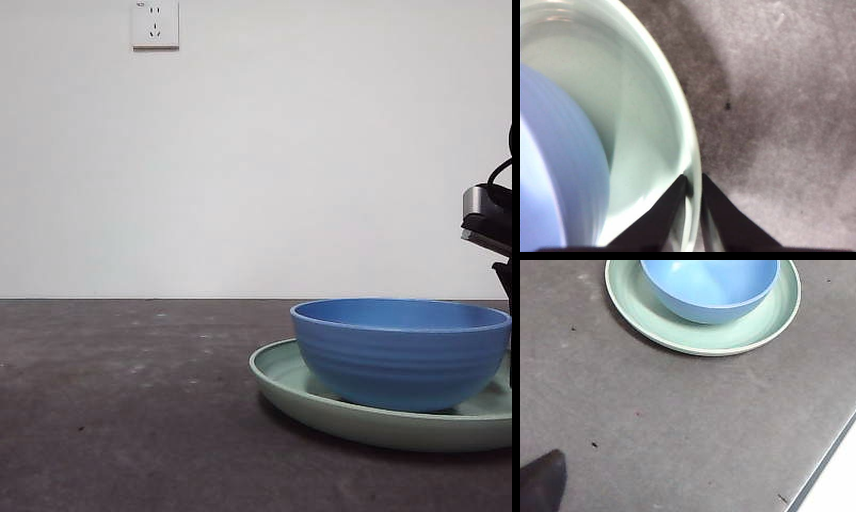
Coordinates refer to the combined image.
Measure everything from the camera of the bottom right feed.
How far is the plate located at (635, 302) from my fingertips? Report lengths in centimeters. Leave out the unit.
36.3

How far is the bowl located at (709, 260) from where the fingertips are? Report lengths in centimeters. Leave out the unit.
40.4

